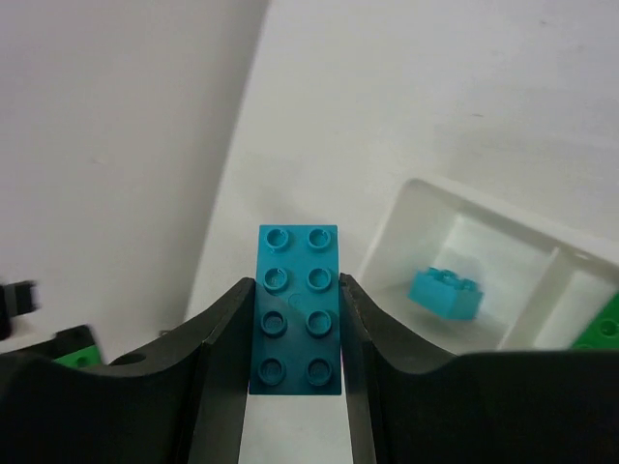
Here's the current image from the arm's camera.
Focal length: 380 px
[INFO] the spot at pixel (407,153) or the spot at pixel (294,169) in front: the spot at pixel (407,153)
[INFO] the spot at pixel (578,196) to the spot at pixel (294,169) dist: 287 millimetres
[INFO] sensor-to-spot at pixel (127,235) distance: 609 millimetres
[INFO] the spot at pixel (248,138) or the spot at pixel (327,393) farther away: the spot at pixel (248,138)
